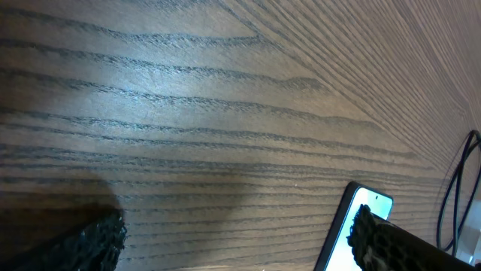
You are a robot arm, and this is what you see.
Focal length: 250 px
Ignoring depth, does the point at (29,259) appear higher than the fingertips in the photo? No.
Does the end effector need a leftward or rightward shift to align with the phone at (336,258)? I'm going with right.
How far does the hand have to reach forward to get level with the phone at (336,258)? About 5.8 centimetres along the axis.
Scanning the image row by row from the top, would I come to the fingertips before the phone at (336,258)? Yes.
